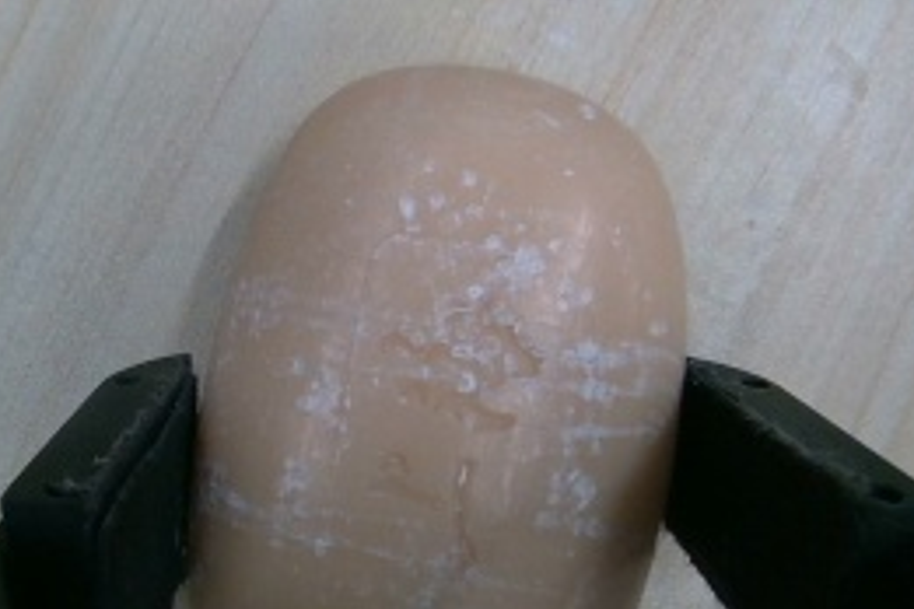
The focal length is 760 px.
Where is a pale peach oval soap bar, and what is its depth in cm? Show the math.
Position in the image: (449, 365)
Edges: (204, 397), (666, 459)
Size in pixels = √((666 − 204)² + (459 − 397)²) = 466 px
Real size ≈ 5.0 cm
Depth = focal length × real size / size in pixels = 760 × 5.0 / 466 = 8.2 cm
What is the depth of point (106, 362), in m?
0.111
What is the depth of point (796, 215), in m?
0.111
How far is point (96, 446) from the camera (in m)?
0.073
